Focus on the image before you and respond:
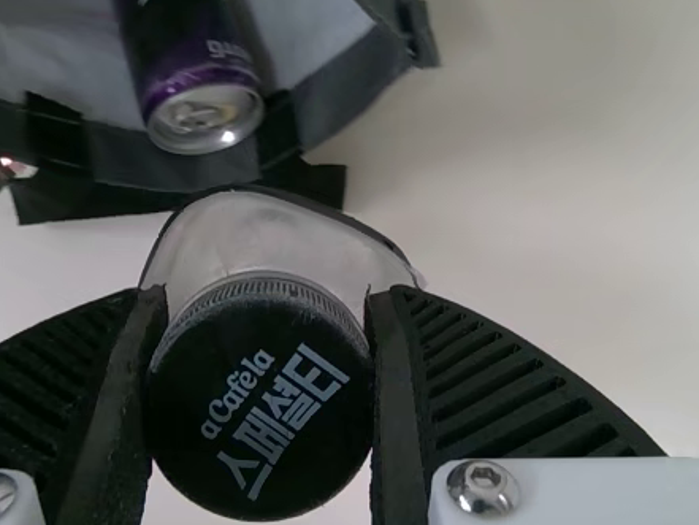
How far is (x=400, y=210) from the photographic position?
1.115 feet

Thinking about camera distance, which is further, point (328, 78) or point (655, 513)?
point (328, 78)

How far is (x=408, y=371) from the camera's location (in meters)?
0.09

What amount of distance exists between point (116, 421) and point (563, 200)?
30.5cm

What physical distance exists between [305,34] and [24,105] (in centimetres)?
12.8

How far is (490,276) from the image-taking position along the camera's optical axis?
0.34m

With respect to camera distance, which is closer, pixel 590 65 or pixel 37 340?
pixel 37 340

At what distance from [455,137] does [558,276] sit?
9.3 centimetres

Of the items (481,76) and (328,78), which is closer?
(328,78)

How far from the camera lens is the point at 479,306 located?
1.096 ft

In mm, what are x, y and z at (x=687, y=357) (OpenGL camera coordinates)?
(175, -50, -333)

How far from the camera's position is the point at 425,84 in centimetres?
34.9

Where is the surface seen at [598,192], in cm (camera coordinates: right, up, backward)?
(13.4, 3.8, -34.4)

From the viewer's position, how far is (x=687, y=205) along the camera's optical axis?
34.4 centimetres

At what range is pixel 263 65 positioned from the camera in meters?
0.30

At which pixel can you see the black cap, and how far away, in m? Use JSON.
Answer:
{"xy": [255, 422], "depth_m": 0.099}

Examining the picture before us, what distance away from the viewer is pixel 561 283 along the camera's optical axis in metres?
0.34

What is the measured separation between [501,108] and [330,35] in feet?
0.38
